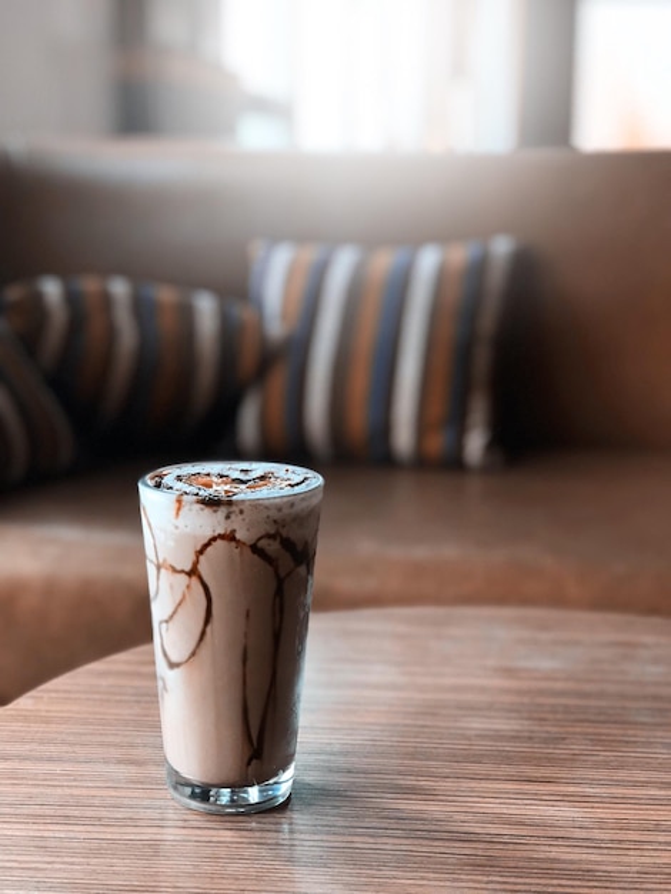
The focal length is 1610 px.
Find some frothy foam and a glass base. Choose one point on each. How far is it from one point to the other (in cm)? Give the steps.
Frothy foam: at (233, 480), depth ≈ 74.2 cm
Glass base: at (230, 794), depth ≈ 74.0 cm
Offset across the image ≈ 14.4 cm
Depth offset = 74.2 − 74.0 = 0.2 cm
Total distance = √(offset across the image² + depth offset²) = √(14.4² + 0.2²) = 14.4 cm
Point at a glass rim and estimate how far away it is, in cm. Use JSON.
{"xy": [239, 466], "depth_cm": 76.6}
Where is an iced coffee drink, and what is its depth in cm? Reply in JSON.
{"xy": [229, 623], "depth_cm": 71.7}
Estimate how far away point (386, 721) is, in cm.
84.7
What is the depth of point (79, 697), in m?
0.871
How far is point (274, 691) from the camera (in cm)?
73.6
